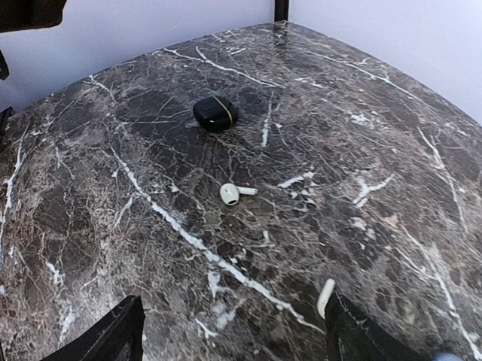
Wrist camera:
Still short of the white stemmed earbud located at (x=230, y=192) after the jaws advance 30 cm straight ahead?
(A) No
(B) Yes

A

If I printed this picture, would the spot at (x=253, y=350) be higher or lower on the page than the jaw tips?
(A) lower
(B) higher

A

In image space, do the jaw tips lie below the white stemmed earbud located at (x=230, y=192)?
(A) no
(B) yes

B

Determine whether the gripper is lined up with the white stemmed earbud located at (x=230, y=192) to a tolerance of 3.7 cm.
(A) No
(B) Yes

B

